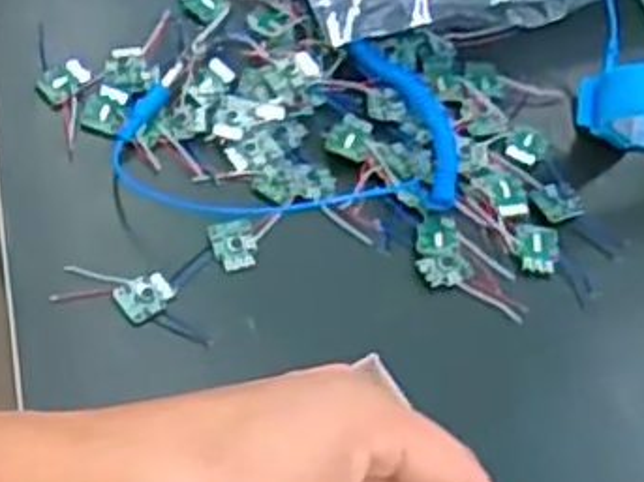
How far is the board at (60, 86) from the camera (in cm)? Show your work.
Endpoints: (81, 62), (43, 101)
Physical size ≈ 2.3 cm
Apparent size = √((81 − 43)² + (101 − 62)²) = 54 px
Focal length ≈ 1130 px
Distance = focal length × physical size / apparent size = 1130 × 2.3 / 54 = 48.1 cm
